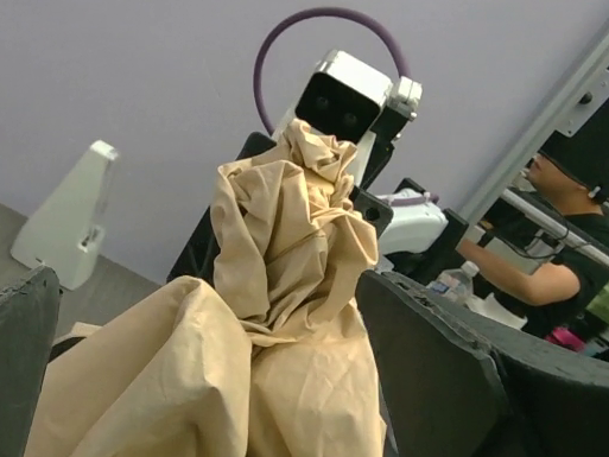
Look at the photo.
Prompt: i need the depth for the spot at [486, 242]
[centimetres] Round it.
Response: 98

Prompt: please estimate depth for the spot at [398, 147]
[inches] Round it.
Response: 31

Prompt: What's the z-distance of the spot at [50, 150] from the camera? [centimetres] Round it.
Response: 76

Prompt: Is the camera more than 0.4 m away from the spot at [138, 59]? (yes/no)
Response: yes

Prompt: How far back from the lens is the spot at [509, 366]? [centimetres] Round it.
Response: 8

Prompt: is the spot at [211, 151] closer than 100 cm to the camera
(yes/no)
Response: yes

